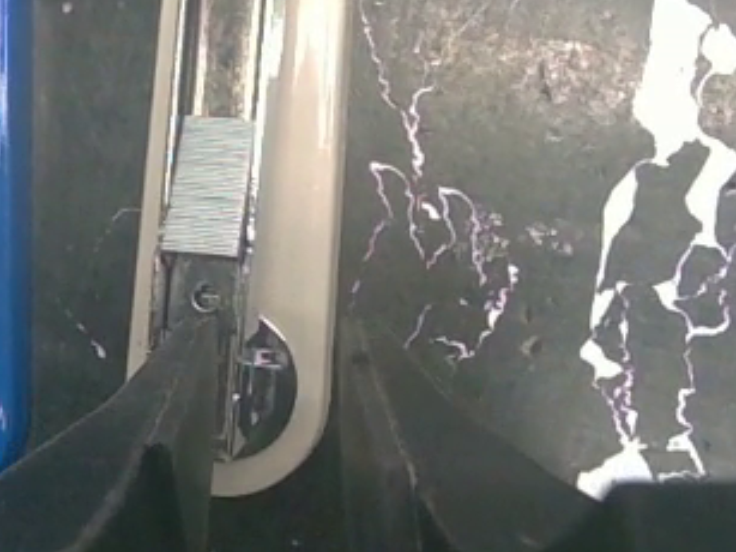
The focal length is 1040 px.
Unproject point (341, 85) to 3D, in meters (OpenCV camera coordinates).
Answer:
(-0.005, -0.035, 0.188)

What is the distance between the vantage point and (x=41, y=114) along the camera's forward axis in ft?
0.642

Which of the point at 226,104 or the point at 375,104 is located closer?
the point at 226,104

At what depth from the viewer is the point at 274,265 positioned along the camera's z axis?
18.4 cm

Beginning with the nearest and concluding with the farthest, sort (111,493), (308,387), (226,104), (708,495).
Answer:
(708,495)
(111,493)
(226,104)
(308,387)

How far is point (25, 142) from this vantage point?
194 mm

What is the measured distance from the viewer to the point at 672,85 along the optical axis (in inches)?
7.39

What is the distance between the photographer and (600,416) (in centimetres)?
19.3

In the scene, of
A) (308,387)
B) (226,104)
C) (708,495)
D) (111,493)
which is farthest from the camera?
(308,387)

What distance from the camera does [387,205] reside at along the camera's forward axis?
0.632 feet

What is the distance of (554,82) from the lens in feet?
0.620

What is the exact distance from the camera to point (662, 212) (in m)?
0.189

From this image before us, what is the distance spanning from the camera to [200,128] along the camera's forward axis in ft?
0.541

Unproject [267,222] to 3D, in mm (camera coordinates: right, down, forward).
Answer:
(-18, -10, 183)

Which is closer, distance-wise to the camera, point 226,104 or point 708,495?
point 708,495

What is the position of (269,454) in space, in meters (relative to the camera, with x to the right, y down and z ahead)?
(-0.018, 0.031, 0.187)

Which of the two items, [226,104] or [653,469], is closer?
[226,104]

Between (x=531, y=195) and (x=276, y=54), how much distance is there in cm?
5.3

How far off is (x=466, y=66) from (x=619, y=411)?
6.8cm

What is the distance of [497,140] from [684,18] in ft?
0.129

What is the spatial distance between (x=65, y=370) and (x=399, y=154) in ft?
0.249

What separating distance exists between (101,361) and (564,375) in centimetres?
8.6
